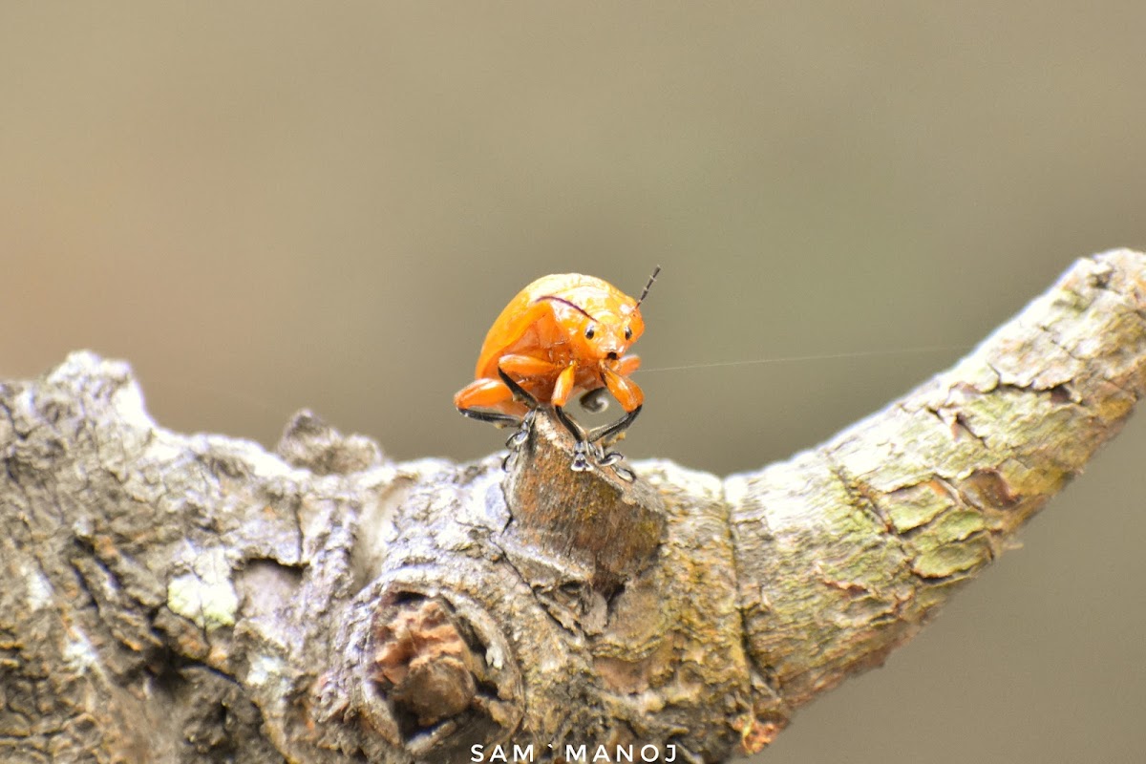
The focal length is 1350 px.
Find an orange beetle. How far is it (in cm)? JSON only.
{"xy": [560, 360], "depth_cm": 7.8}
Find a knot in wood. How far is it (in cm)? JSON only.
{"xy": [423, 665], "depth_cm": 6.7}
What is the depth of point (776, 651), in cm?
7.5
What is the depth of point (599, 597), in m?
0.074
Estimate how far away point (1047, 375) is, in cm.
7.4
